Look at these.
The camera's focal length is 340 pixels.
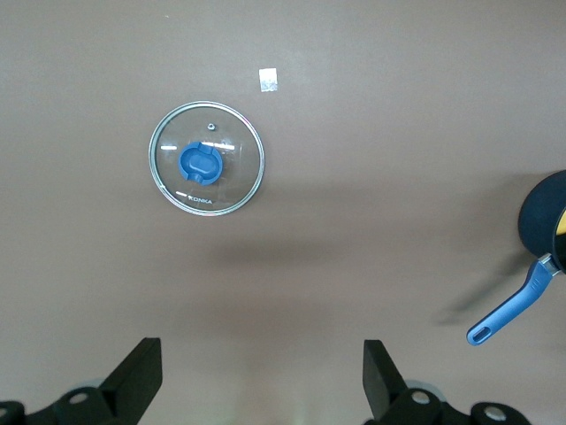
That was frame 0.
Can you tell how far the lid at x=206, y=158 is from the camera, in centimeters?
47.1
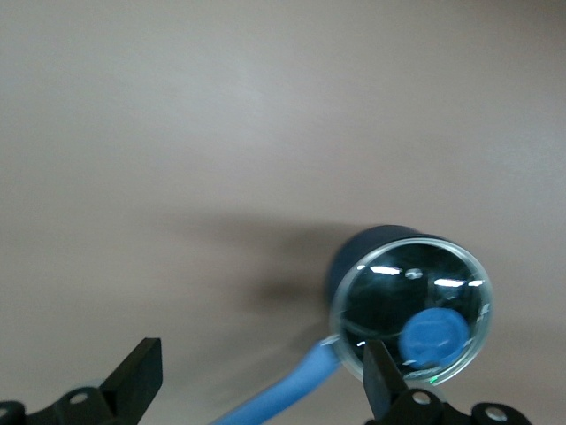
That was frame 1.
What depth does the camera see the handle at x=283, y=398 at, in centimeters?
36.2
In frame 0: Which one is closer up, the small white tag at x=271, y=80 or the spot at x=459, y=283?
small white tag at x=271, y=80
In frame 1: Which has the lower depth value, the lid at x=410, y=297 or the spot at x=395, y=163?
lid at x=410, y=297
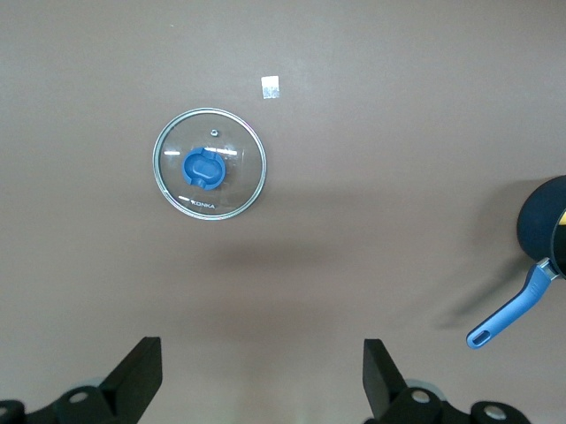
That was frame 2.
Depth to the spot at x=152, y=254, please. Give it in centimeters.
56.6
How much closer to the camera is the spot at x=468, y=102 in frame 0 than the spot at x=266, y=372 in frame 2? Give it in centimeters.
11.8
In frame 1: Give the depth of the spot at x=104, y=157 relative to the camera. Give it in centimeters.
39.5
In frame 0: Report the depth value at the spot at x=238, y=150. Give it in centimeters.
51.8
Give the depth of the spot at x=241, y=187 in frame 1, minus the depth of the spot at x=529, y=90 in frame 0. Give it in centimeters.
-10.1
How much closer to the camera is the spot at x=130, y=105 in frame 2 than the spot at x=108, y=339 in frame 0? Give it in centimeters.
9.5
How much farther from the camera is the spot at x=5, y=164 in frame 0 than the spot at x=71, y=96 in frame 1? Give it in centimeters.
13.2
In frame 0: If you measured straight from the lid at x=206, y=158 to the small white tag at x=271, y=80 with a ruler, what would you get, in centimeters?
14.9
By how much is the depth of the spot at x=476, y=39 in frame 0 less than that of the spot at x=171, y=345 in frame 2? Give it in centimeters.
12.0
